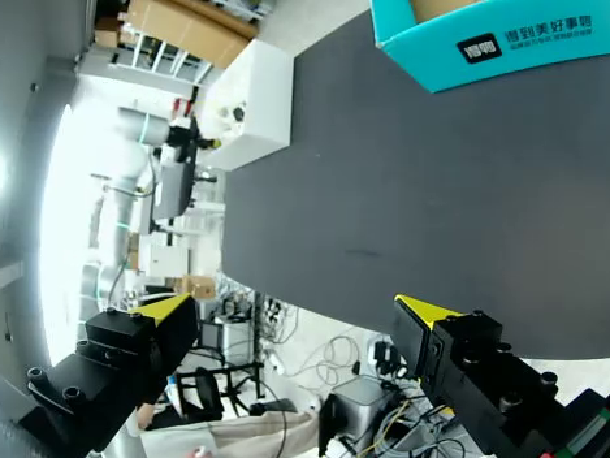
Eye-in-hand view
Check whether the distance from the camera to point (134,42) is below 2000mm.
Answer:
No.
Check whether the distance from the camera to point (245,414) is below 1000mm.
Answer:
No.
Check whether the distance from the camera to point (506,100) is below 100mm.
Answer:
No.
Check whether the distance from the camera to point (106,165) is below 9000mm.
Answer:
Yes.
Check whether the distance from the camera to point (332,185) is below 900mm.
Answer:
Yes.
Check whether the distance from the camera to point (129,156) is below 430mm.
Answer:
No.
